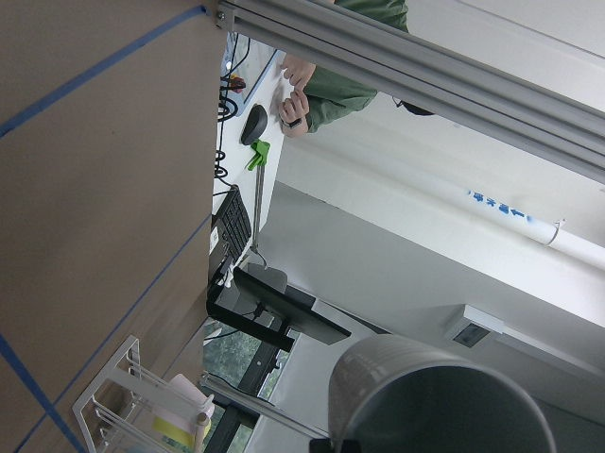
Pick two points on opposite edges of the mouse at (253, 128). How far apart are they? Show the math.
Real span ≈ 10.2 cm
Edge pixels: (248, 145), (262, 106)
Span in the image = √((262 − 248)² + (145 − 106)²) = 41 px
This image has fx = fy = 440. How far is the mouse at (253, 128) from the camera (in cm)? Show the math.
Distance from the camera = focal length × real span / span in the image = 440 × 10.2 / 41 = 109.5 cm
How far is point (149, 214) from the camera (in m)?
0.581
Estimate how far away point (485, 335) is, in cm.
257.1
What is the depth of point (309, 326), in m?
1.149
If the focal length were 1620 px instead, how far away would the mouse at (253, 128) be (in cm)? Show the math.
Distance from the camera = focal length × real span / span in the image = 1620 × 10.2 / 41 = 403.0 cm
